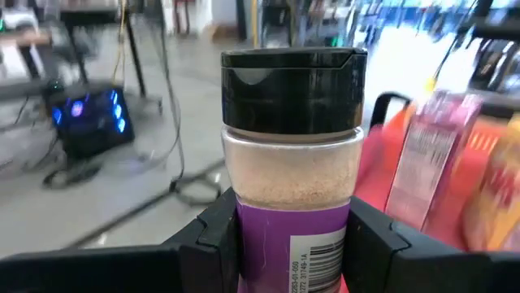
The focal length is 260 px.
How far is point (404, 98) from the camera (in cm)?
53.4
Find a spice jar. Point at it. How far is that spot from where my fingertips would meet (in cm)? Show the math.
Where the fingertips would meet: pixel (286, 195), depth ≈ 11.0 cm
Spice jar: pixel (293, 88), depth ≈ 6.4 cm
Ahead = object depth - fingertip depth = 6.4 - 11.0 = -4.6 cm
Right of the fingertips ≈ -0.2 cm
Down from the fingertips ≈ -3.4 cm
Straight-line distance = √(ahead² + right² + down²) = √((-4.6)² + (-0.2)² + (-3.4)²) = 5.7 cm
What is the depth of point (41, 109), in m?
1.862
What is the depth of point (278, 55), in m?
0.063
